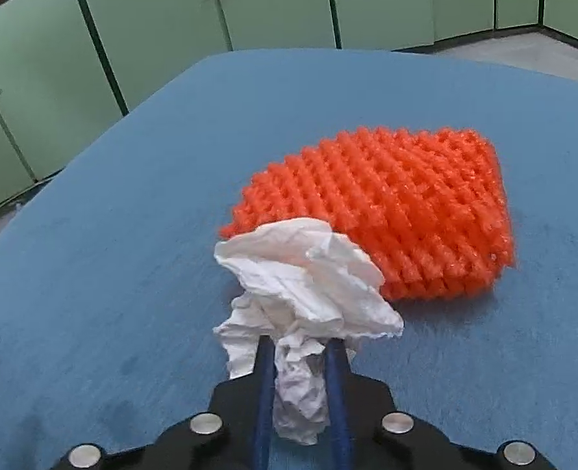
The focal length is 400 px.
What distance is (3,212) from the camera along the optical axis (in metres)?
1.32

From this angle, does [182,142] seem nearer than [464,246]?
No

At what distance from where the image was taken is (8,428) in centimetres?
14.4

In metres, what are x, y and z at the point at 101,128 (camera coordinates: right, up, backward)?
(-0.689, 0.393, -1.315)

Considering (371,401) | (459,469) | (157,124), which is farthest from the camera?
(157,124)

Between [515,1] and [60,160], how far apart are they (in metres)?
2.29

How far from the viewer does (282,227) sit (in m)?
0.12

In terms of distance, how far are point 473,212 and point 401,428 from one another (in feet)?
0.28

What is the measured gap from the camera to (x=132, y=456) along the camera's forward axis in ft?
0.23

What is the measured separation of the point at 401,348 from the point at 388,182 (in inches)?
2.50

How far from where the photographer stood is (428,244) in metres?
0.13

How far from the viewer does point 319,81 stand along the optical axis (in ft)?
1.08

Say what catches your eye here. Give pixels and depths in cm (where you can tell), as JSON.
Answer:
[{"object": "orange foam net", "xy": [391, 205]}, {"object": "crumpled white tissue", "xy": [306, 283], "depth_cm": 12.1}]

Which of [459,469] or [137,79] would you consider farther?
[137,79]

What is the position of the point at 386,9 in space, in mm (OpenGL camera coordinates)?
(395, 932, -1422)

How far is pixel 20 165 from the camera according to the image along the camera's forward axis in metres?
1.25

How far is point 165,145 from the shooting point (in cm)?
30.1

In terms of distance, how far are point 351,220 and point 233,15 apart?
4.489 feet
